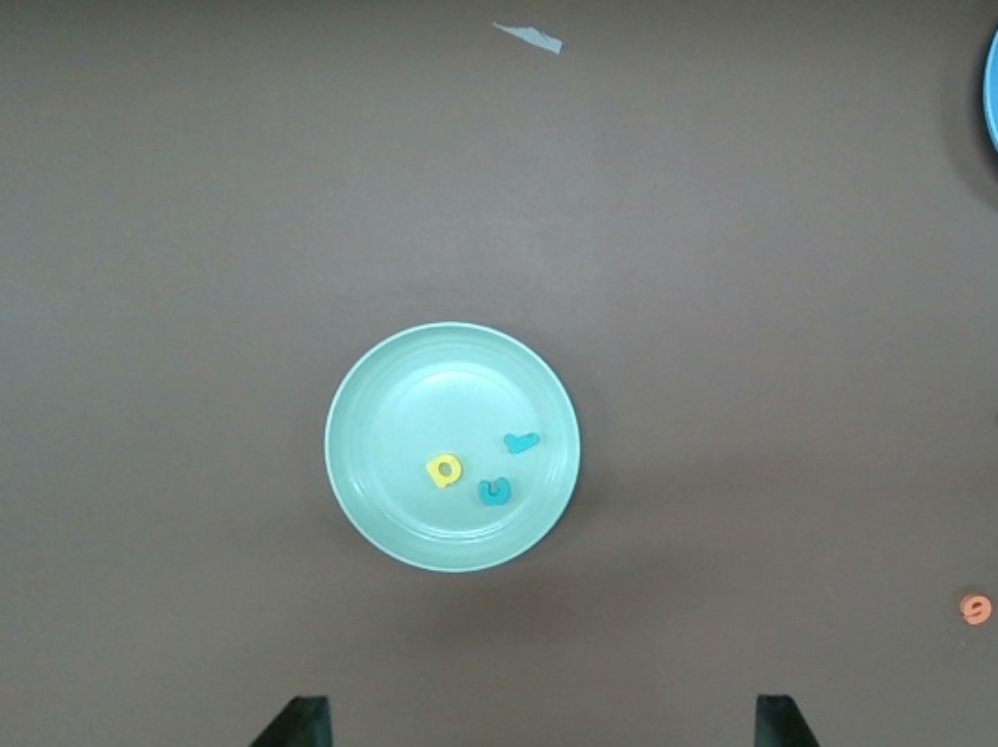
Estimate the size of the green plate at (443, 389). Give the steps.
Actual span ~ 19.6 cm
Edges: (326, 447), (578, 447)
Span in pixels = 578 - 326 = 252 px
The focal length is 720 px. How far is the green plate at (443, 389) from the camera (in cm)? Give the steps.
Depth = focal length * actual span / span in pixels = 720 * 19.6 / 252 = 56.0 cm
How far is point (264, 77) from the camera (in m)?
0.543
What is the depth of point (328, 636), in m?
0.603
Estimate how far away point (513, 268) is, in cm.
57.6
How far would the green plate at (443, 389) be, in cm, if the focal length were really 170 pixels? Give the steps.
Depth = focal length * actual span / span in pixels = 170 * 19.6 / 252 = 13.2 cm
